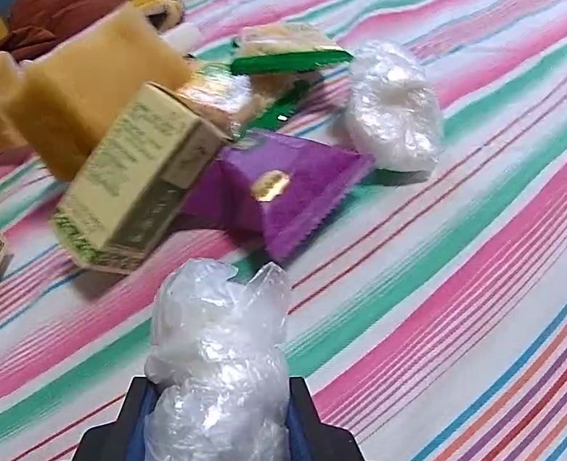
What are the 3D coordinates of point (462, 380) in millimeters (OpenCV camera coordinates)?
(58, 46, 129)

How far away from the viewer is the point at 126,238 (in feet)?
0.532

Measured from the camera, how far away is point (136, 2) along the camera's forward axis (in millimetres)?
329

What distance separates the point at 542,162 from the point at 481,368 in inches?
4.28

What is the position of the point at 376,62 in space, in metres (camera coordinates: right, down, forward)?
(0.044, -0.076, 0.190)

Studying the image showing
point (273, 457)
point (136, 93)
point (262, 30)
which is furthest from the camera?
point (262, 30)

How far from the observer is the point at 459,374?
13.0 cm

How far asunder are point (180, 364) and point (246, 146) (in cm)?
9.7

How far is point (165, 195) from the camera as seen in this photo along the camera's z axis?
16.4 cm

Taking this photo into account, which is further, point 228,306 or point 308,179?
point 308,179

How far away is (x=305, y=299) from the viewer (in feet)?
0.518

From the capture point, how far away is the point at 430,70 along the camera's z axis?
0.814 ft

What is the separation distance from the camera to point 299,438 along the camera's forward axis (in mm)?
90

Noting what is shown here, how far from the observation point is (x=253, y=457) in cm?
9.2

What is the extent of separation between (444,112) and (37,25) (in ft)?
2.003

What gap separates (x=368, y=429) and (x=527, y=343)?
6.2 cm

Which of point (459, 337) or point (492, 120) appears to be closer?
point (459, 337)

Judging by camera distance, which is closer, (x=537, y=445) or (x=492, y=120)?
(x=537, y=445)

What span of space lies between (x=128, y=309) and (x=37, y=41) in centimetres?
37.7

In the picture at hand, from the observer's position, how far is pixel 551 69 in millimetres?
236

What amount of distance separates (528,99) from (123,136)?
0.692 feet

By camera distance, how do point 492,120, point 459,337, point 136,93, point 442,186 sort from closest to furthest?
point 459,337
point 136,93
point 442,186
point 492,120

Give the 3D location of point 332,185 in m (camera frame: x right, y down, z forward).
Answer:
(0.019, -0.017, 0.168)
